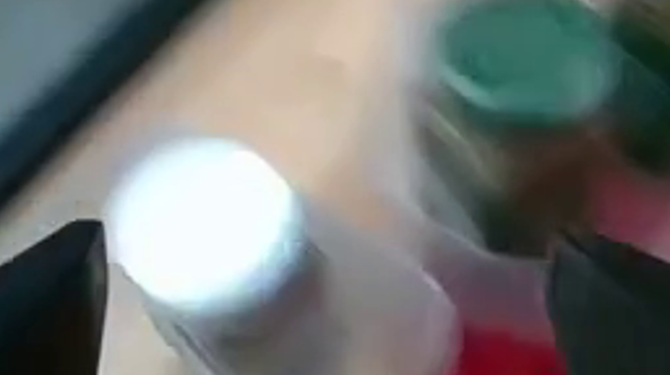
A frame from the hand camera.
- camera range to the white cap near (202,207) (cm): 21
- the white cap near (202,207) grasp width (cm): 5
